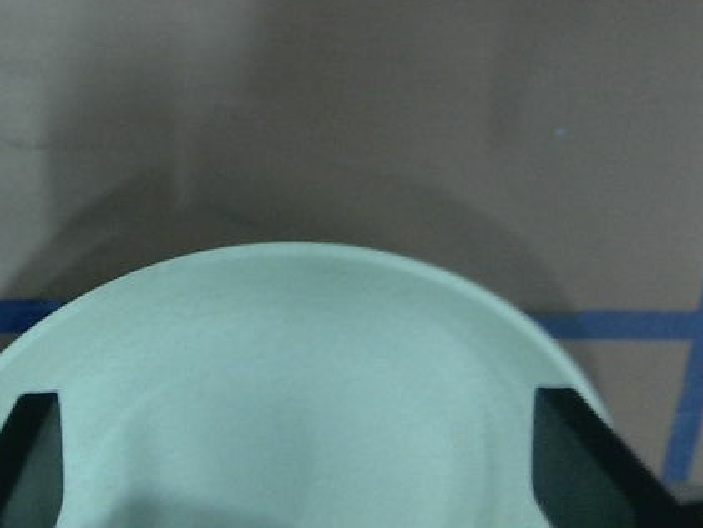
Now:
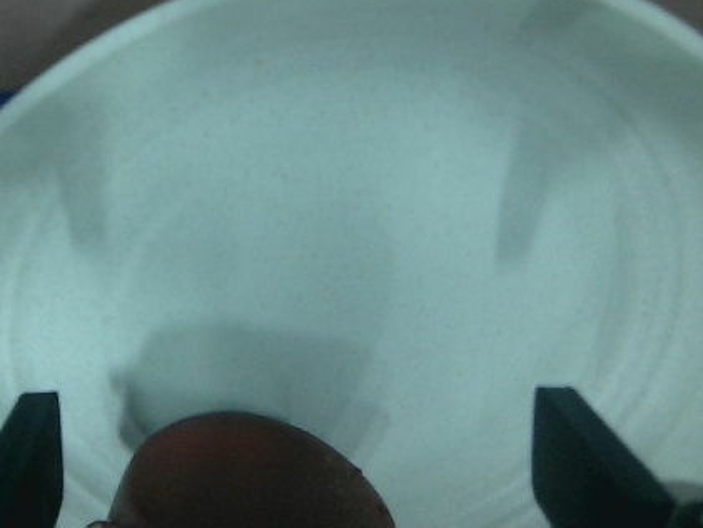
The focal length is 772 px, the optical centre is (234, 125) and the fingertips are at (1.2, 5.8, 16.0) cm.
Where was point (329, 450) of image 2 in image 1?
out of view
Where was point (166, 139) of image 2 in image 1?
[146, 346]
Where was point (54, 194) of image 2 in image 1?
[58, 381]
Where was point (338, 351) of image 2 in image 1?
[264, 525]
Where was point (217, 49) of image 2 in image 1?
[190, 287]
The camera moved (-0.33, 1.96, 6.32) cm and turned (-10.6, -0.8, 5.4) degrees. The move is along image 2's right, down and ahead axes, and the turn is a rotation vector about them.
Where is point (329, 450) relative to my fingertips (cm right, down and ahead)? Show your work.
Match in image 1: out of view, so can't triangulate
Depth ≈ 18.9 cm
Right of the camera = (x - centre x) * depth / focal length = (329 - 234) * 18.9 / 772 = 2.3 cm
Down from the camera = (y - centre y) * depth / focal length = (450 - 125) * 18.9 / 772 = 8.0 cm
From the fingertips = (right, down, depth) - fingertips = (2.3, 8.0, 18.9) - (1.2, 5.8, 16.0) = (1.1, 2.2, 2.9) cm
Between the fingers? no
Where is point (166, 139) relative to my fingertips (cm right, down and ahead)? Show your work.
Match in image 1: (146, 346)
Lens distortion: small
Corrected for the turn = (146, 346) rotated by (10.6, 0.8, -5.4) degrees = (174, 204)
Shift in y = 204 - 139 = 65 px
Pixels from centre = 204 - 125 = 79 px
Depth = (focal length * move down - pixels from centre * move ahead) / shift = (772 * 1.96 - 79 * 6.32) / 65 = (1513.12 - 499.28) / 65 = 1013.84 / 65 = 15.6 cm
Right of the camera = (x - centre x) * depth / focal length = (166 - 234) * 15.6 / 772 = -1.4 cm
Down from the camera = (y - centre y) * depth / focal length = (139 - 125) * 15.6 / 772 = 0.3 cm
From the fingertips = (right, down, depth) - fingertips = (-1.4, 0.3, 15.6) - (1.2, 5.8, 16.0) = (-2.6, -5.5, -0.4) cm
Between the fingers? no
